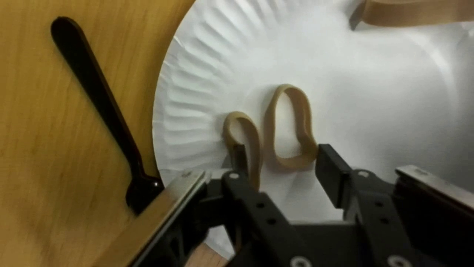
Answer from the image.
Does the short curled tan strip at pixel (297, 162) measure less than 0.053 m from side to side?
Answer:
yep
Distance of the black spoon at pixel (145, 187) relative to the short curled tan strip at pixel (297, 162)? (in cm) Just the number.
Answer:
10.0
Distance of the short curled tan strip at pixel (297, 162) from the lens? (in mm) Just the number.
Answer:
178
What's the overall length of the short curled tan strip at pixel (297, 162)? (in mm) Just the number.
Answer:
56
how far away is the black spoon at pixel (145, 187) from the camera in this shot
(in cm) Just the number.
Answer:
17.6
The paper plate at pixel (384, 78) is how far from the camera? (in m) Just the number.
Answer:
0.163
